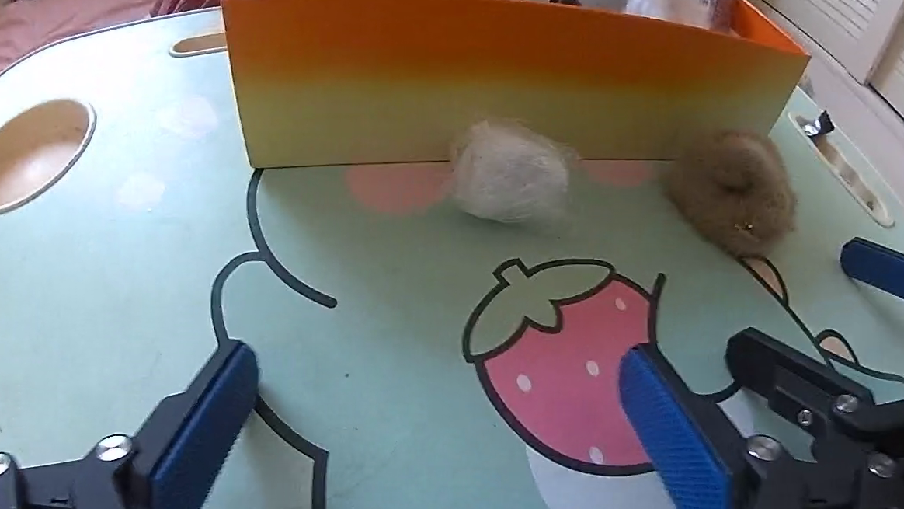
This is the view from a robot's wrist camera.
Q: Locate the brown fluffy pouch with one point.
A: (731, 194)
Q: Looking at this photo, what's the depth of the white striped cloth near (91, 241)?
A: can't see any white striped cloth
Q: distance from camera to the orange-to-yellow box near (502, 85)?
A: 15.4 centimeters
Q: At which pixel can you see a mint-green table, and how far away, in centimetres?
A: (90, 318), 12.0 centimeters
Q: Find the white fluffy ball and give the pixel.
A: (509, 183)
